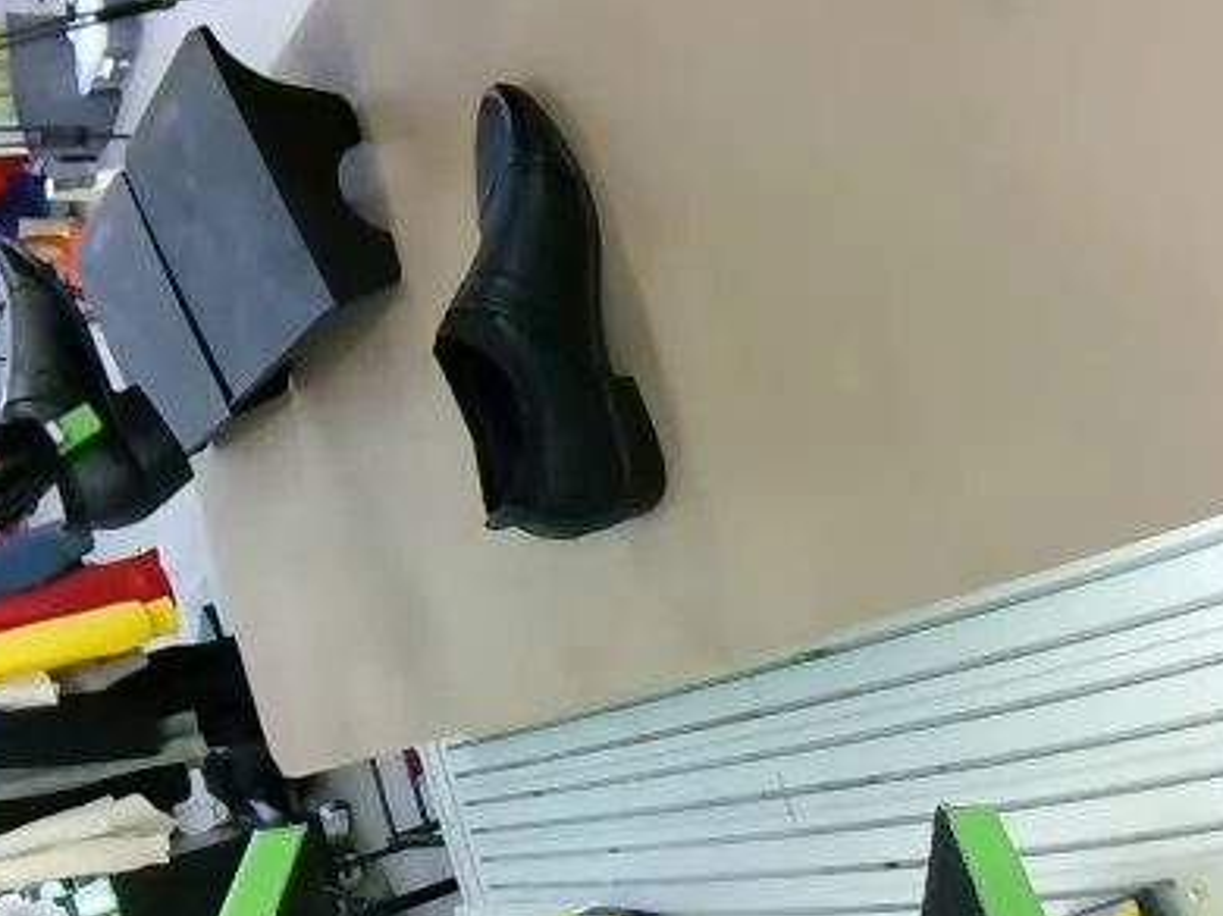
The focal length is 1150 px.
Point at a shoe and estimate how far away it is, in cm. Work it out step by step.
Pixel: (569, 462)
Edge pixels: (438, 338), (601, 293)
Span in the image = sqrt((601 - 438)**2 + (338 - 293)**2) = 169 px
Actual span ~ 9.5 cm
Depth = focal length * actual span / span in the image = 1150 * 9.5 / 169 = 64.6 cm
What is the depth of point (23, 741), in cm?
186.9
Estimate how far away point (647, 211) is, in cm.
61.0
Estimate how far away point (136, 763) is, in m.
1.987
